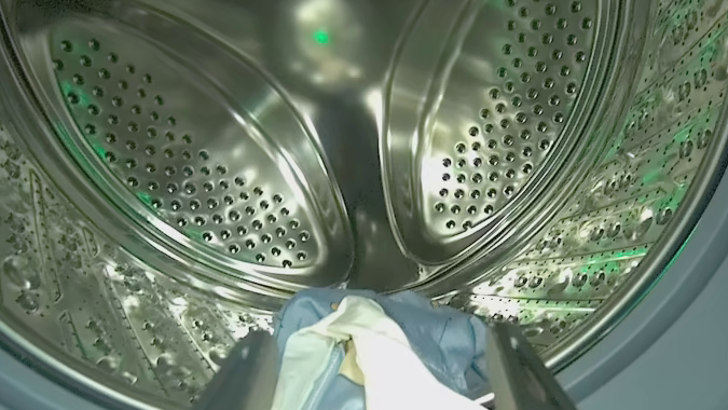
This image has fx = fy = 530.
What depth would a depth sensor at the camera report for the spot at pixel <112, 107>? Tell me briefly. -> Close to 480 millimetres.
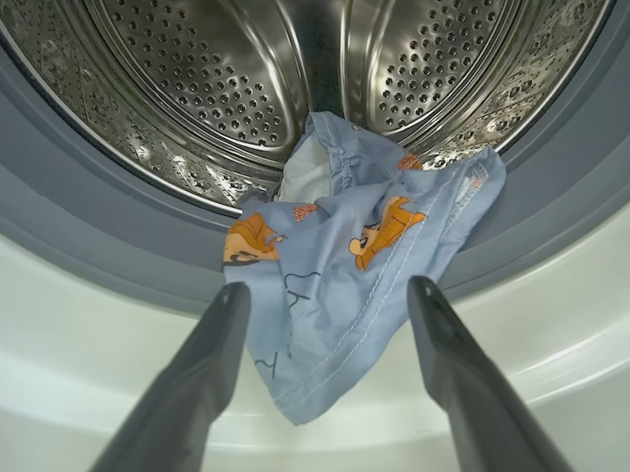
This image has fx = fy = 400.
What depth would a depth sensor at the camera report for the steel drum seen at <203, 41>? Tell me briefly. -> Close to 466 millimetres.
